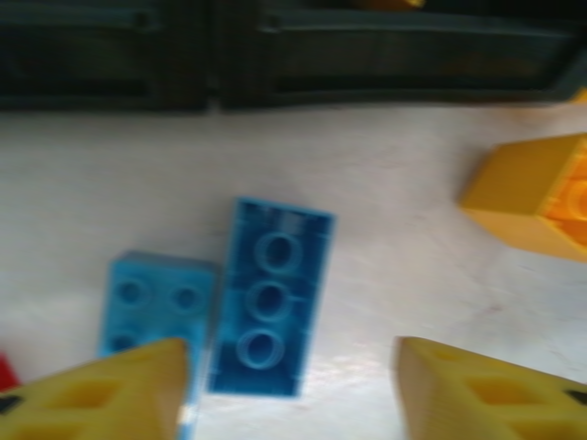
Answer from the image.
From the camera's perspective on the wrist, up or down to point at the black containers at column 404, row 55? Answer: up
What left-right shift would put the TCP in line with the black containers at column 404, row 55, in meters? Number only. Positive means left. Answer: -0.031
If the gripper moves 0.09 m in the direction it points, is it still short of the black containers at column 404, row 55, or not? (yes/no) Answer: no
